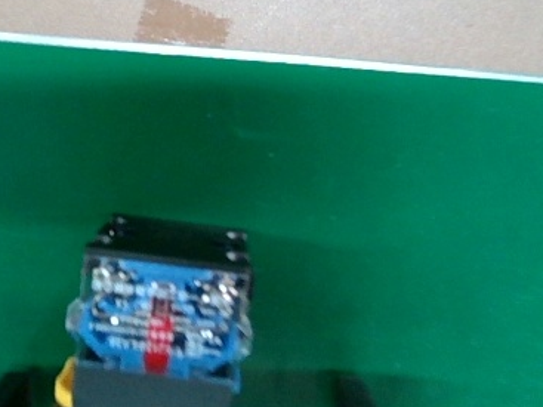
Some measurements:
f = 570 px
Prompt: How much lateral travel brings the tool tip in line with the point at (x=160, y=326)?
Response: 2 millimetres left

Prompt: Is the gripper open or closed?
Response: The gripper appears to be open, with its dark fingertips spread apart.

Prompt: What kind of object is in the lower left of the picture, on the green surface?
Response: An electrical component

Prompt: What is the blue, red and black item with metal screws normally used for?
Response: Switching or connecting electrical circuits

